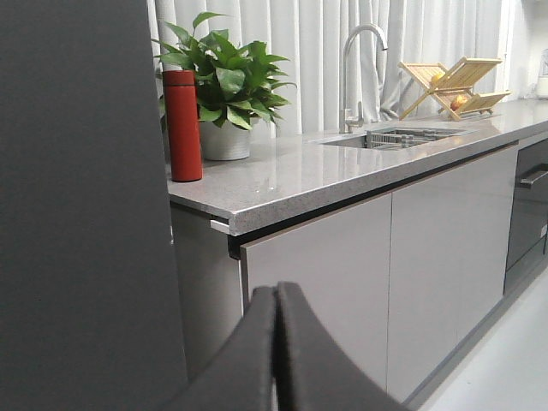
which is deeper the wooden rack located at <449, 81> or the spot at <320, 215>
I'd go with the wooden rack located at <449, 81>.
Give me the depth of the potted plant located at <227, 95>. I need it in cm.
Around 106.4cm.
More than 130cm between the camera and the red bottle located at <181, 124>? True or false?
false
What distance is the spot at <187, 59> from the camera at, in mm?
The camera is 1132mm from the spot at <187, 59>.
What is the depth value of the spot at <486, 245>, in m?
Around 1.696m.
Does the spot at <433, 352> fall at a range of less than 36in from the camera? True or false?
false
